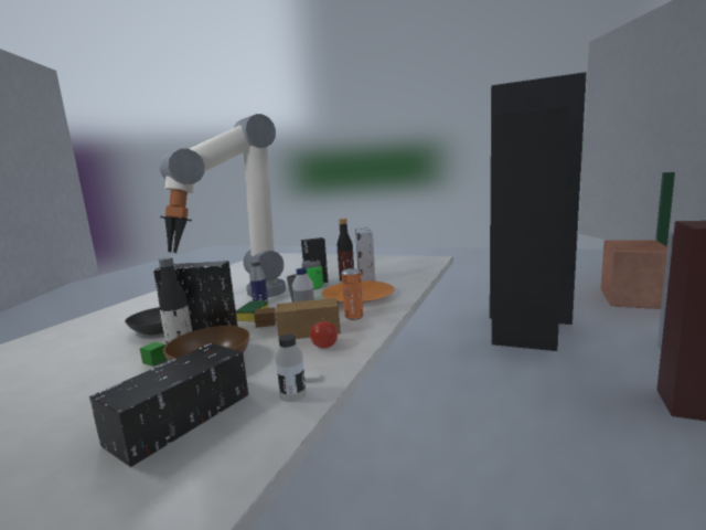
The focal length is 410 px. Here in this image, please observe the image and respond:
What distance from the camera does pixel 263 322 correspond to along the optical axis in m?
1.102

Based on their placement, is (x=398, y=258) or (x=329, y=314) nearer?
(x=329, y=314)

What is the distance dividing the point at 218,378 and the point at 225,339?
276 mm

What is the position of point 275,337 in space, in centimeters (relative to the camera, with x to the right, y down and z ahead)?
(-19.7, 18.3, 102.8)

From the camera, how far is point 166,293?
3.005 feet

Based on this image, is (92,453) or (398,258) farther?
(398,258)

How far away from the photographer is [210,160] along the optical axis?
4.060 feet

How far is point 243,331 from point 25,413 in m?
0.417

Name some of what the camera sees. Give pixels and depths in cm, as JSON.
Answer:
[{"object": "box", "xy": [168, 401], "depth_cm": 62.4}, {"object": "block", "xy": [152, 353], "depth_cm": 90.4}, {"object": "bottle", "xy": [258, 283], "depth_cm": 127.3}, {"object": "can", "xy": [352, 294], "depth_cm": 109.1}]

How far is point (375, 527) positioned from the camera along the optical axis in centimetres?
123.6

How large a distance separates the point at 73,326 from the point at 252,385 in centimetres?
77.2

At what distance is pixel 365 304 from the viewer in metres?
1.238

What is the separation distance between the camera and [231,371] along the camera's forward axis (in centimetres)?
72.0

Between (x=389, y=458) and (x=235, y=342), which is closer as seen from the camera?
(x=235, y=342)

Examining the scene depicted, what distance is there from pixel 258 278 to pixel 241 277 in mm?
449

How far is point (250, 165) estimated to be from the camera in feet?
4.314

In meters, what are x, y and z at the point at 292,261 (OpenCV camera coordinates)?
(-0.289, -0.019, 1.948)

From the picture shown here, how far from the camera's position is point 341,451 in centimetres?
158.6
